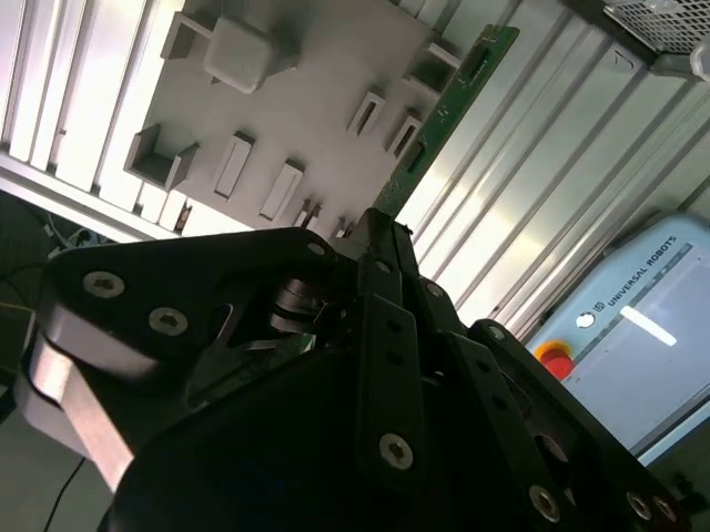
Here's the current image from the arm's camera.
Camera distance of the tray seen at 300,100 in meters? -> 0.353 meters.
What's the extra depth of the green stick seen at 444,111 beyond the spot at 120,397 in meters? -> 0.103 meters.
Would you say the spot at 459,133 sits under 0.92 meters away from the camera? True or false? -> True.
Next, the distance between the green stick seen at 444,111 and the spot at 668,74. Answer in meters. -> 0.261 meters.
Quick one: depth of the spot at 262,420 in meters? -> 0.068 meters.
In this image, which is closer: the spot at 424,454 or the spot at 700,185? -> The spot at 424,454.
